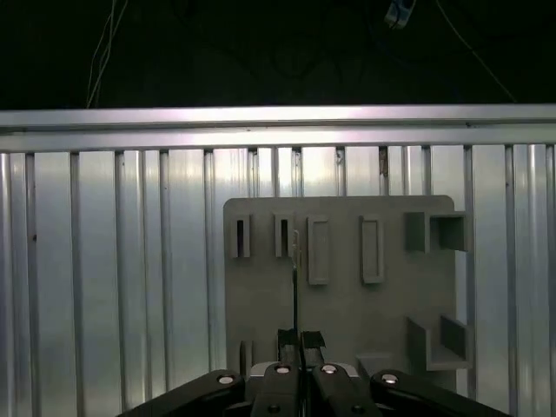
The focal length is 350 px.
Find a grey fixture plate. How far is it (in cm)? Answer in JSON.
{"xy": [366, 301], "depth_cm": 30.5}
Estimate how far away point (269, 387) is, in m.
0.10
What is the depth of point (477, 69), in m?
1.16
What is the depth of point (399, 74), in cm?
114.3
